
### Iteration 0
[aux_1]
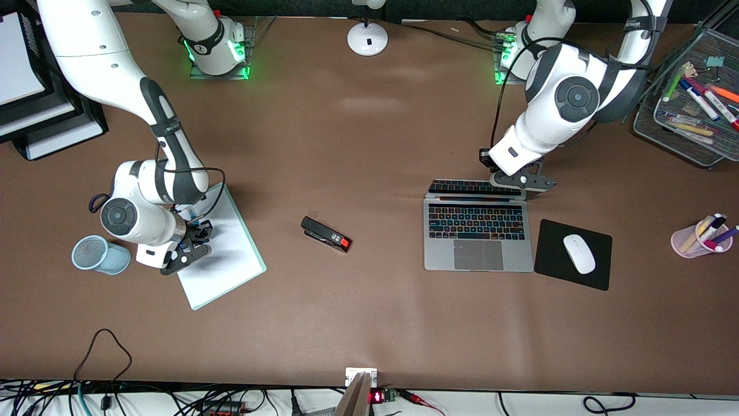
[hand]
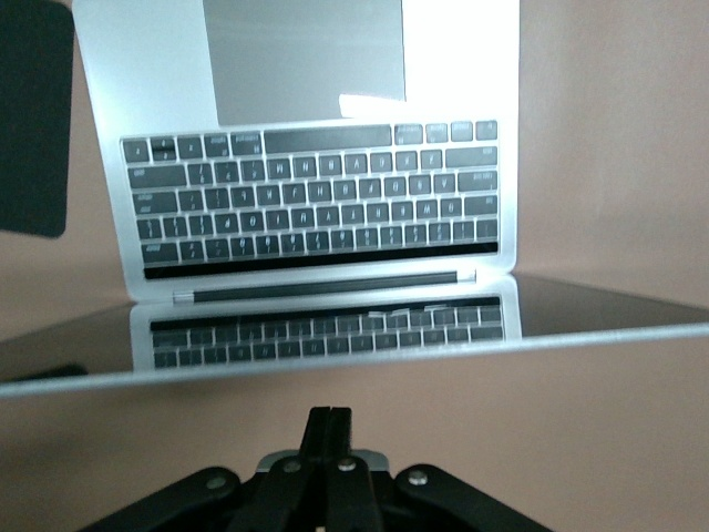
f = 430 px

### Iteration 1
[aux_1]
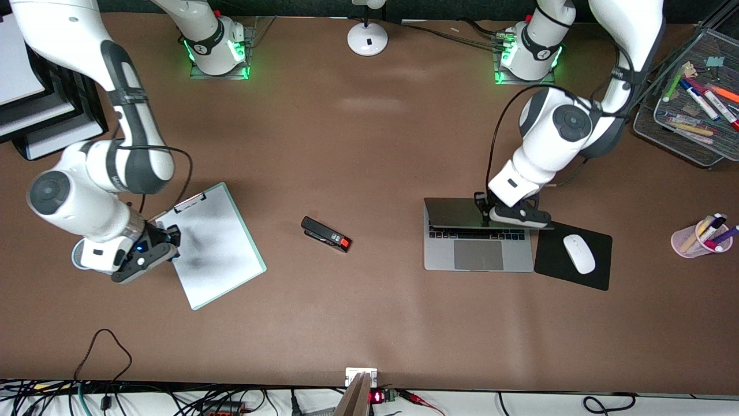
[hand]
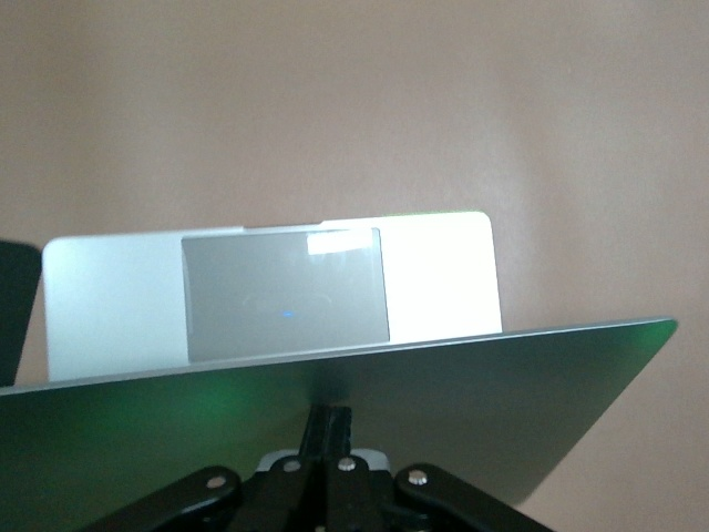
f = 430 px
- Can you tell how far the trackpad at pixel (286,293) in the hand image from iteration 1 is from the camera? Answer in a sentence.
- The trackpad at pixel (286,293) in the hand image from iteration 1 lies at roughly 29.4 cm from the camera.
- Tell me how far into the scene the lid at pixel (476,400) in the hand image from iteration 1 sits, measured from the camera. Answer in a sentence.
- The depth of the lid at pixel (476,400) in the hand image from iteration 1 is 17.7 cm.
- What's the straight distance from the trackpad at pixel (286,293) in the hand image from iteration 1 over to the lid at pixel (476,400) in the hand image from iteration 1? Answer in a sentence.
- The Euclidean distance from the trackpad at pixel (286,293) in the hand image from iteration 1 to the lid at pixel (476,400) in the hand image from iteration 1 measures 15.7 cm.
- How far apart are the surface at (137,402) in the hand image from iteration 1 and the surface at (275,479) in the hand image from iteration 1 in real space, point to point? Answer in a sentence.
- As the crow flies, the surface at (137,402) in the hand image from iteration 1 to the surface at (275,479) in the hand image from iteration 1 is 6.2 cm.
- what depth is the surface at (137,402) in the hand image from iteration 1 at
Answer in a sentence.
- The distance from the camera to the surface at (137,402) in the hand image from iteration 1 is 14.3 cm.
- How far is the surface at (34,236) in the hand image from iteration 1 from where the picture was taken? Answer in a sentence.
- The estimated depth of the surface at (34,236) in the hand image from iteration 1 from the camera is 27.8 cm.
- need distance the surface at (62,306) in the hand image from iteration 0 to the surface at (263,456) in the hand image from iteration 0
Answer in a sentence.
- The 3D distance between the surface at (62,306) in the hand image from iteration 0 and the surface at (263,456) in the hand image from iteration 0 comes to 20.1 cm.
